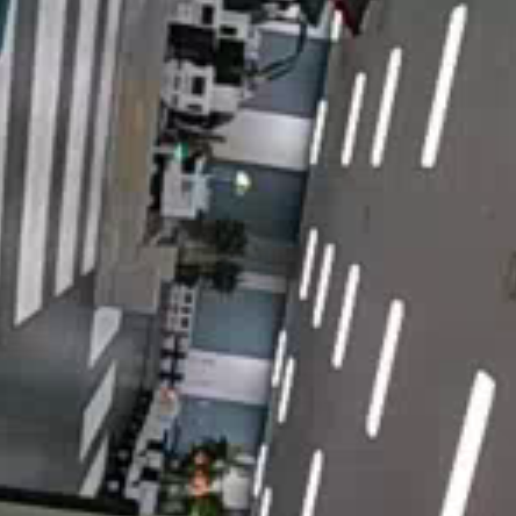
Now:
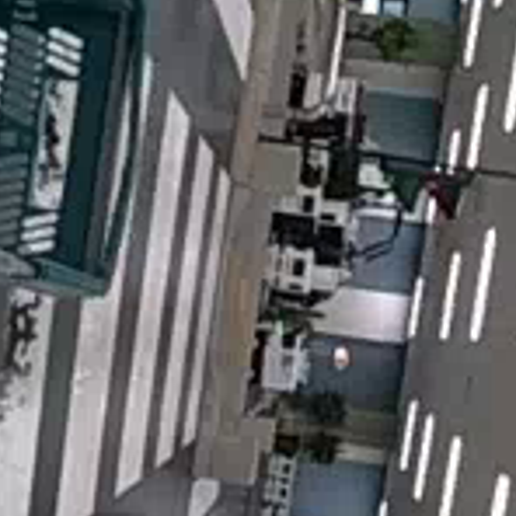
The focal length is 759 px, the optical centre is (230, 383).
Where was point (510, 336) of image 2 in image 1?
[411, 161]
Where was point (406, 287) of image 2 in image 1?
[308, 110]
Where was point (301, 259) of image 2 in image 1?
[200, 77]
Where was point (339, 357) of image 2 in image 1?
[241, 183]
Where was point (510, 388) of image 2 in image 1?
[408, 214]
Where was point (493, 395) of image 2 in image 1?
[391, 222]
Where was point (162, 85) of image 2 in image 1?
out of view
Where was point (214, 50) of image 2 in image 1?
out of view
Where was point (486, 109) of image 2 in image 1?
out of view
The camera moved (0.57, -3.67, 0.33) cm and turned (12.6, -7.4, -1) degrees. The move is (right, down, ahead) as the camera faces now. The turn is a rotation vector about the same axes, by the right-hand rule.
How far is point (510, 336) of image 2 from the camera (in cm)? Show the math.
In image 1: (411, 161)
Lens distortion: small
Without the rotation = (411, 161) rotated by (-12.6, 7.4, 1) degrees = (512, 333)
Shift in y = 333 − 336 = -3 px, too small to triangulate
Estimated depth ≈ 703.0 cm
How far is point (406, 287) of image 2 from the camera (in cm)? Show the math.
In image 1: (308, 110)
Lens distortion: small
Without the rotation = (308, 110) rotated by (-12.6, 7.4, 1) degrees = (406, 286)
Shift in y = 286 − 287 = -1 px, too small to triangulate
Estimated depth ≈ 1311.2 cm
